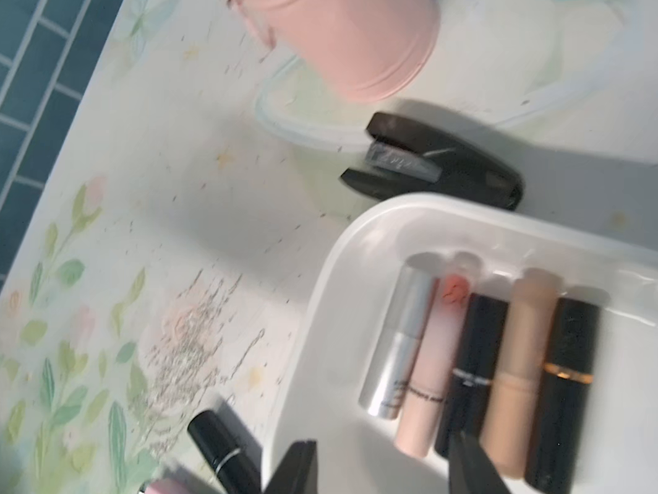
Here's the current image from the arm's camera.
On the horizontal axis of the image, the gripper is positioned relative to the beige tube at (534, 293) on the left.
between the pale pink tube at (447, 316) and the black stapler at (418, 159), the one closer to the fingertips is the pale pink tube.
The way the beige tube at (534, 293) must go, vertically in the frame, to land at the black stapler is up.
